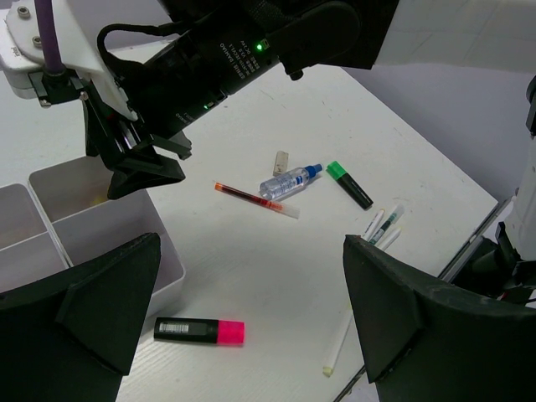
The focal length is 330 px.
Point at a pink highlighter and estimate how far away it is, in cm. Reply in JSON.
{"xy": [185, 330], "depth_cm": 38.0}
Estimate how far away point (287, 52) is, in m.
0.212
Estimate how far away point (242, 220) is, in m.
0.503
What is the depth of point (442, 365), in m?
0.067
